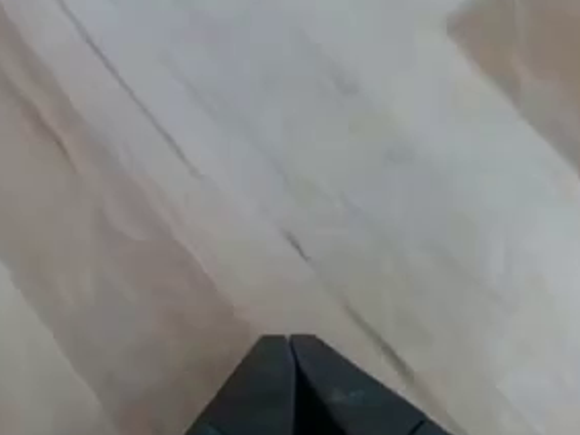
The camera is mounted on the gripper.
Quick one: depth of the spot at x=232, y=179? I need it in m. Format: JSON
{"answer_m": 0.117}
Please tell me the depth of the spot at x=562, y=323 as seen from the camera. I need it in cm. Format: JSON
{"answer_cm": 11.1}
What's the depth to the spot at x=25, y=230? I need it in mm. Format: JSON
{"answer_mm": 118}
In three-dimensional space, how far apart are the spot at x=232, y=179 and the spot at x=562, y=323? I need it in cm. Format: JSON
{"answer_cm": 6.0}
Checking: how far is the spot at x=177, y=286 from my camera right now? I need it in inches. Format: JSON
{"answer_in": 4.5}
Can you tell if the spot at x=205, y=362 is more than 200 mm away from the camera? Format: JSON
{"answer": false}
